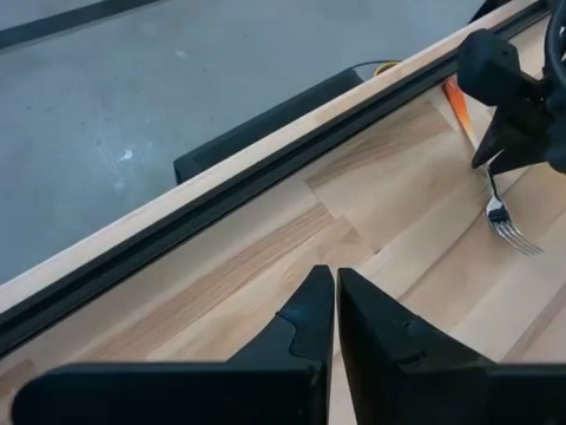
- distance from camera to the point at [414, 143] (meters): 0.369
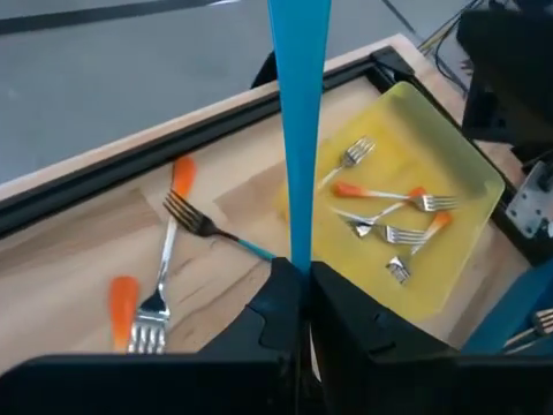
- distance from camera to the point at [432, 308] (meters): 0.330
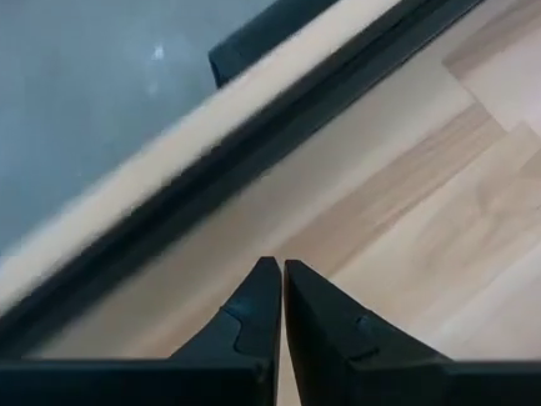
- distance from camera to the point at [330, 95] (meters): 0.176
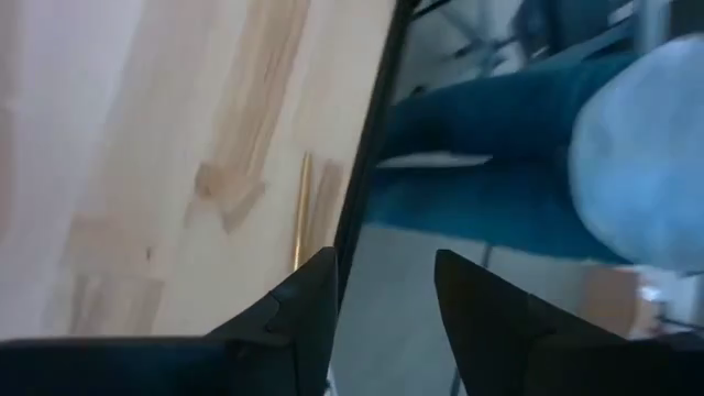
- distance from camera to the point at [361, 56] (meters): 0.249
